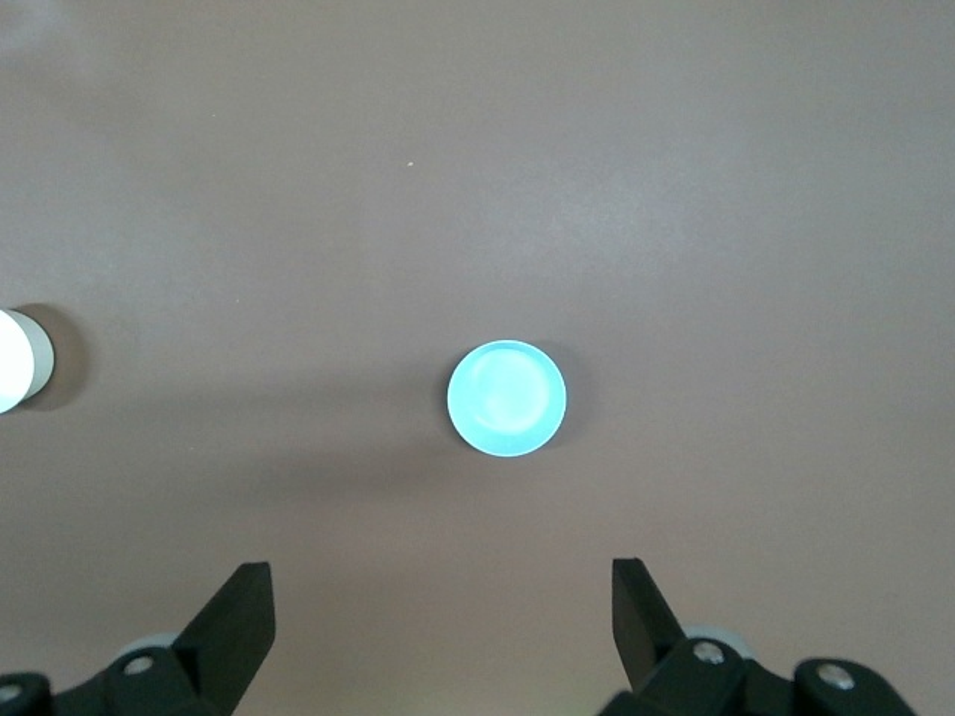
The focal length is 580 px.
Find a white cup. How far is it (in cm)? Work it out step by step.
Pixel: (24, 342)
Opposite edges: (26, 316), (26, 397)
Apparent span = 397 − 316 = 81 px
True span ≈ 8.5 cm
Depth = focal length × true span / apparent span = 580 × 8.5 / 81 = 60.9 cm
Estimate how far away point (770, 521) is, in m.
0.638
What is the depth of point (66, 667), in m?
0.690
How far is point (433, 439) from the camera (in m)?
0.640
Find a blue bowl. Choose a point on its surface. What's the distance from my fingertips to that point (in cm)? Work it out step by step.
Where the fingertips would meet: pixel (443, 570), depth ≈ 16.4 cm
Blue bowl: pixel (505, 388), depth ≈ 62.1 cm
Forward = object depth − fingertip depth = 62.1 − 16.4 = 45.7 cm
Right of the fingertips ≈ 3.6 cm
Down from the fingertips ≈ -2.9 cm
Total distance = √(forward² + right² + down²) = √(45.7² + 3.6² + (-2.9)²) = 45.9 cm
